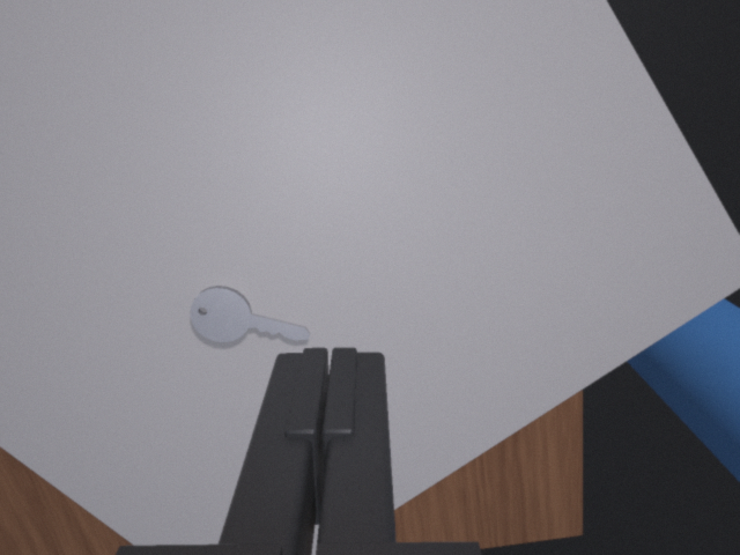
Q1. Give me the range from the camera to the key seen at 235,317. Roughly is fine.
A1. Approx. 246mm.

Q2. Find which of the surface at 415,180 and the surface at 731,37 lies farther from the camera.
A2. The surface at 731,37.

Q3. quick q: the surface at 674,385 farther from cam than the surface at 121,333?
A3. Yes.

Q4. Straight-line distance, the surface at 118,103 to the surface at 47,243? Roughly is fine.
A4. Approx. 70mm.

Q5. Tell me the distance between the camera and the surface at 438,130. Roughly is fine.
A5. Approx. 221mm.

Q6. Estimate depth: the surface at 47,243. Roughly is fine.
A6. Approx. 233mm.

